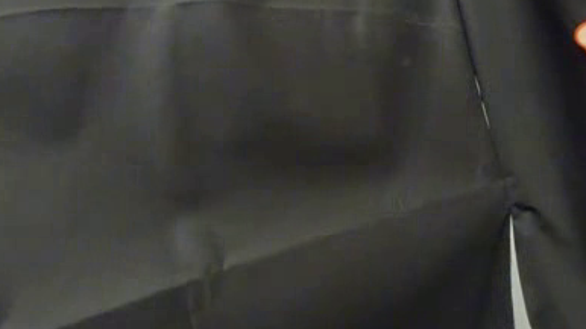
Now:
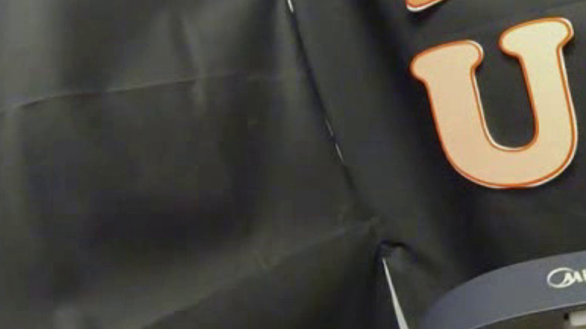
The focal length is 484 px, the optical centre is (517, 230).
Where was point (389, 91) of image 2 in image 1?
[542, 56]
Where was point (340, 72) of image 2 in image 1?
[498, 30]
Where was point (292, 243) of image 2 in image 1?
[430, 192]
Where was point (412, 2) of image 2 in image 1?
out of view
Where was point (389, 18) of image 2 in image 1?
out of view
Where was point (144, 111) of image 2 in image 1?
[302, 32]
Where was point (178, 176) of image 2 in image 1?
[329, 104]
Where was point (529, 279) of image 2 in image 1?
out of view
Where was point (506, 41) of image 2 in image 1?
out of view
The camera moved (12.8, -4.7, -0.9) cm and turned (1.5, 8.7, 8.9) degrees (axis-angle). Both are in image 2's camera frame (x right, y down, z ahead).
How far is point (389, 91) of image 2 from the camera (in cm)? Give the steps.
Match in image 1: (542, 56)
Lens distortion: too large to triangulate
Depth ≈ 97.8 cm
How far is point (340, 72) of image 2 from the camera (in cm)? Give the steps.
Match in image 1: (498, 30)
Lens distortion: too large to triangulate
Depth ≈ 97.3 cm
